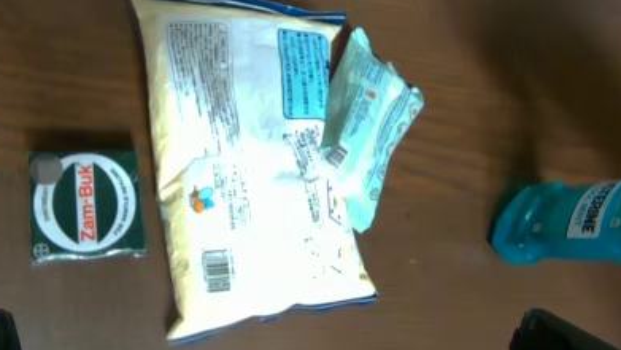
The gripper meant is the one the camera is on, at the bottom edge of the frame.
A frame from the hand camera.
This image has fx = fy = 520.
Identify whether the green Zam-Buk box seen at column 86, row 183 is left or right of the gripper in the image.
Answer: left
Report the depth value at the green Zam-Buk box. Use centimeters.
Answer: 29.4
